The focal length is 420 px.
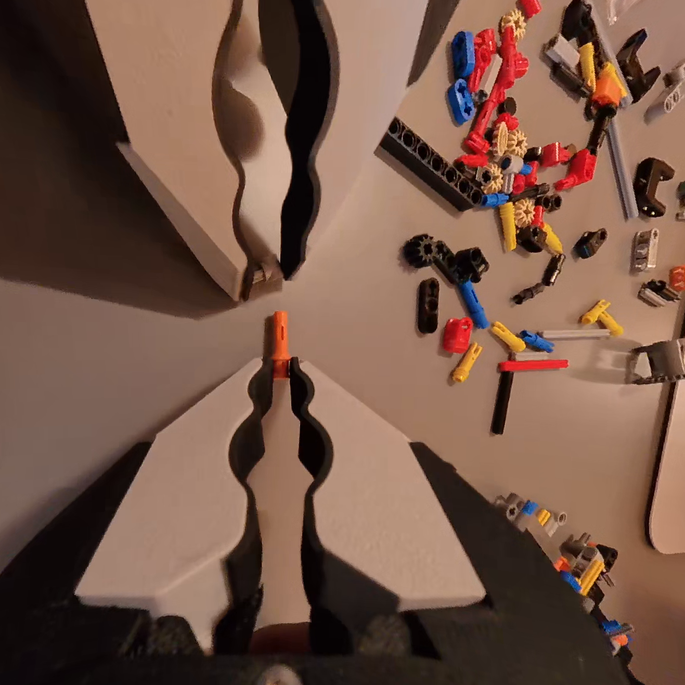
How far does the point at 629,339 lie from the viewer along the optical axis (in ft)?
0.91

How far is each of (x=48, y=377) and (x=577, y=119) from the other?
10.48 inches

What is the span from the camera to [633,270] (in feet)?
0.91

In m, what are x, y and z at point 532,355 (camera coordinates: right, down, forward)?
(0.091, 0.010, 0.227)

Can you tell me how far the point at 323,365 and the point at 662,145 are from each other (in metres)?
0.25

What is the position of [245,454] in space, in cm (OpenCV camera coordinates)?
(-2.4, 2.8, 9.6)

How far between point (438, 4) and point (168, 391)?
118 mm

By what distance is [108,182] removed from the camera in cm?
12.6

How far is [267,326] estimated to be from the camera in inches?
6.02

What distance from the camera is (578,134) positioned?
0.25 metres

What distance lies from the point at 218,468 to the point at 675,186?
0.33m

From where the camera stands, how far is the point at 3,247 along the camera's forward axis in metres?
0.11

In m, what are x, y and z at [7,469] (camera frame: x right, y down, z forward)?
(-0.100, 0.038, 0.106)

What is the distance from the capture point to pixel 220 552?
63 mm

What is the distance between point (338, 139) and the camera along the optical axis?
0.357 ft

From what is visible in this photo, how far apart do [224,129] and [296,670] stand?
0.500 ft

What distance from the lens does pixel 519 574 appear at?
0.221 feet

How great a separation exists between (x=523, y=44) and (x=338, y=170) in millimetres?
159
